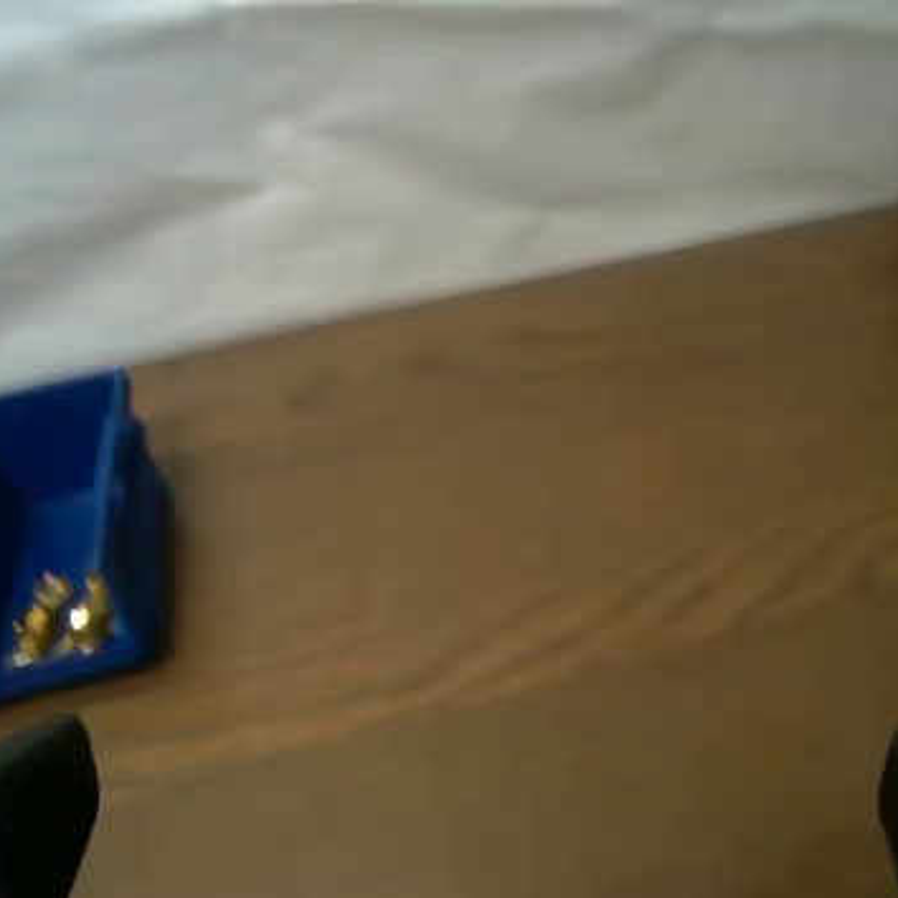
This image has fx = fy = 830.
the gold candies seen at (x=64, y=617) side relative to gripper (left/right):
Left
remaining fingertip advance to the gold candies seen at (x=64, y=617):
27 cm
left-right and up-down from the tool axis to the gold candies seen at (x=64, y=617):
Left by 23 cm / down by 21 cm
